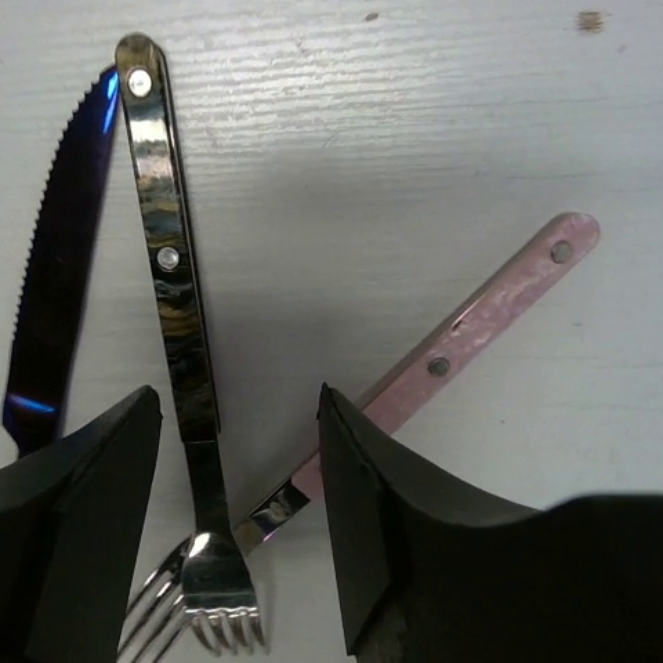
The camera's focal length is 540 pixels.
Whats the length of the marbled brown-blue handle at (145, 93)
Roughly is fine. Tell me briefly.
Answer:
Approximately 0.11 m.
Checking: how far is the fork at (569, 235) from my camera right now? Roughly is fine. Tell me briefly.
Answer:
Somewhere near 0.15 m.
